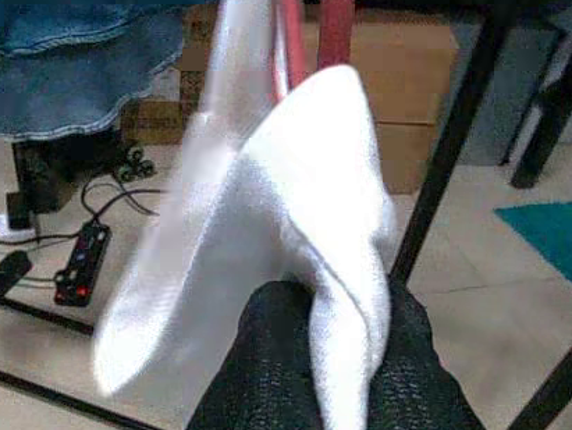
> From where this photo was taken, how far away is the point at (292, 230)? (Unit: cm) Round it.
about 8cm
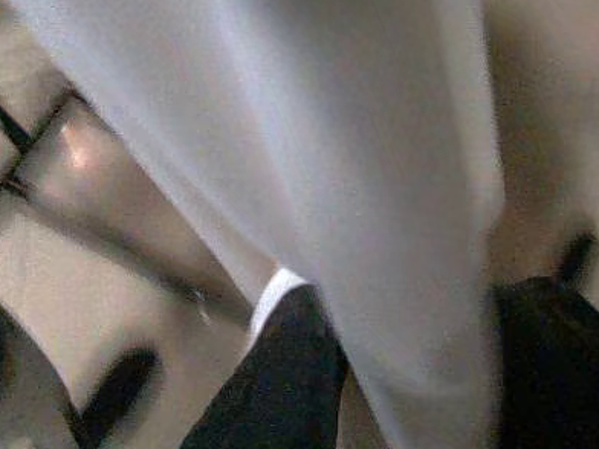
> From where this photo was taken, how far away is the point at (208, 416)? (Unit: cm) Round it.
about 7cm
